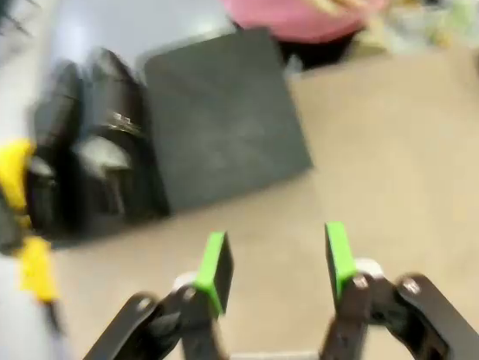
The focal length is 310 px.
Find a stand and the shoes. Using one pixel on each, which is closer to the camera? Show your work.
Stand: at (222, 117), depth ≈ 44.3 cm
Shoes: at (113, 134), depth ≈ 34.2 cm
Compare the depths: 34.2 < 44.3
Closer to the camera: shoes
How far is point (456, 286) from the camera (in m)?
0.435
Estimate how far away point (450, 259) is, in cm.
45.1
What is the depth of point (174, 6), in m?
1.897
